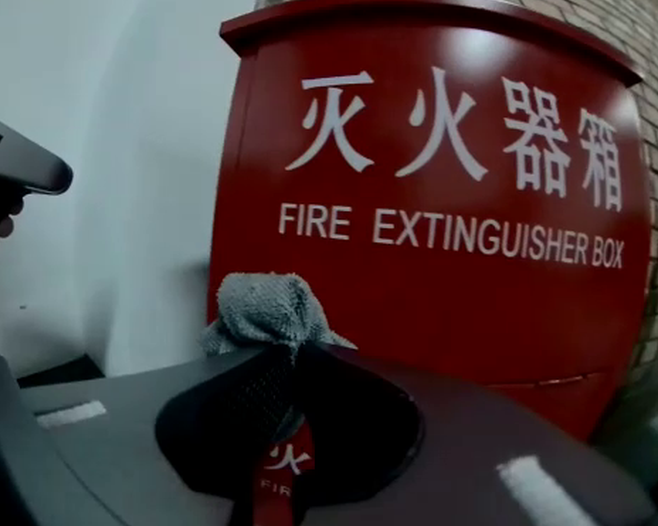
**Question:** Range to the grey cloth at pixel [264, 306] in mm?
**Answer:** ~97 mm

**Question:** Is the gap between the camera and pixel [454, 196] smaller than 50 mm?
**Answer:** No

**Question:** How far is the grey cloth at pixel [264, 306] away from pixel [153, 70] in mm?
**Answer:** ~369 mm

